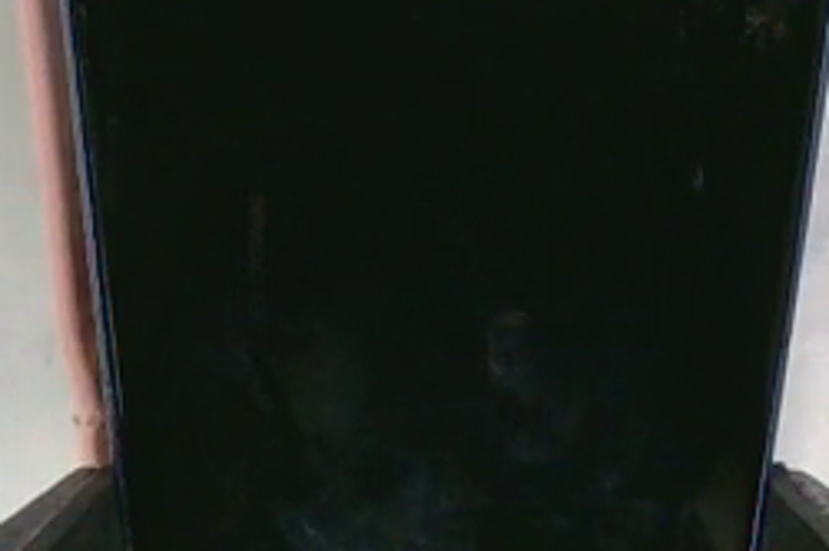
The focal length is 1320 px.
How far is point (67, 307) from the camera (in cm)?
16.7
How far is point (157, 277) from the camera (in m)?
0.138
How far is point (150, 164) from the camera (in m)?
0.132
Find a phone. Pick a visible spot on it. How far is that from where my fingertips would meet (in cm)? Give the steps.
Where the fingertips would meet: at (440, 491), depth ≈ 14.9 cm
Phone: at (452, 34), depth ≈ 12.7 cm
Ahead = object depth - fingertip depth = 12.7 - 14.9 = -2.2 cm
Right of the fingertips ≈ 0.1 cm
Down from the fingertips ≈ -4.6 cm
Straight-line distance = √(ahead² + right² + down²) = √((-2.2)² + 0.1² + (-4.6)²) = 5.1 cm
